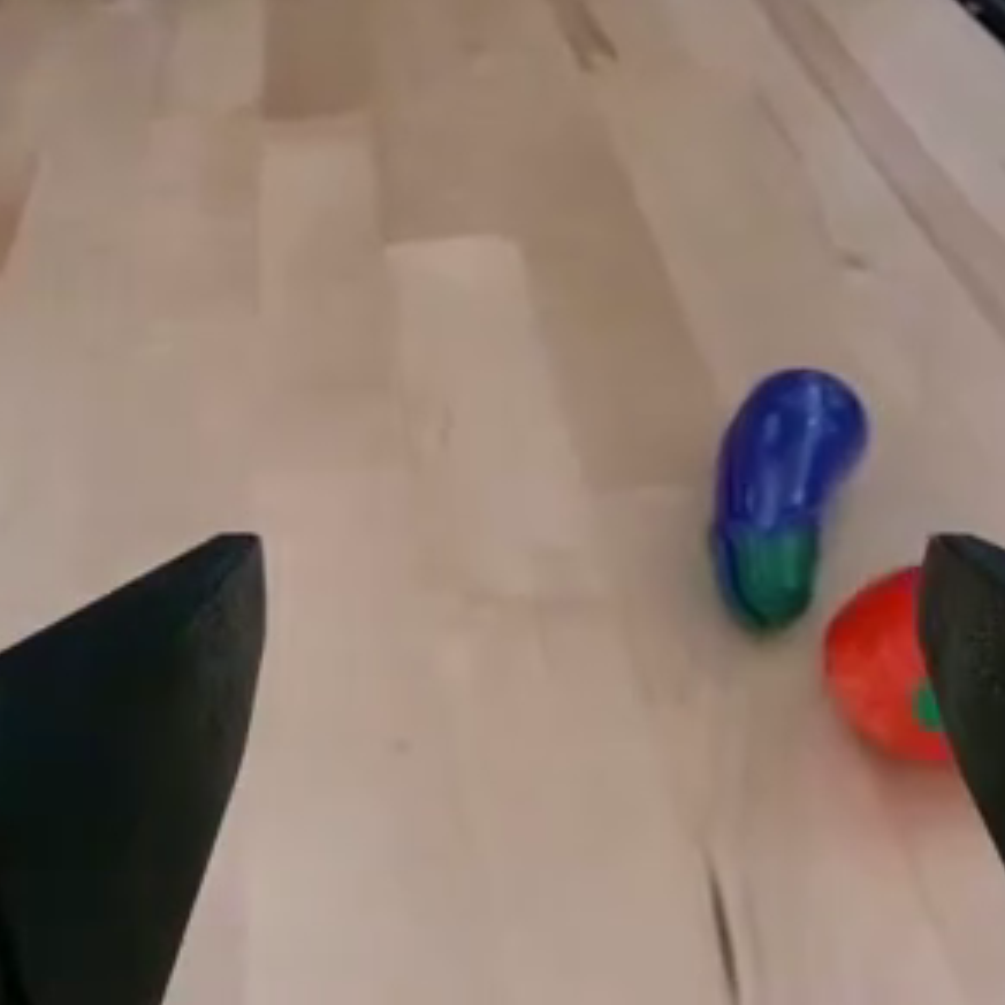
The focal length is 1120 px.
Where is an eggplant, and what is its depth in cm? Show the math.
Location: (796, 440)
Edges: (732, 613), (821, 370)
Size in the image = √((821 - 732)² + (613 - 370)²) = 259 px
Actual size ≈ 7.0 cm
Depth = focal length · actual size / size in the image = 1120 · 7.0 / 259 = 30.3 cm
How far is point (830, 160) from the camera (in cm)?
43.3
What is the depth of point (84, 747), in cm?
7.4
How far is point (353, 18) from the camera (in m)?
0.544
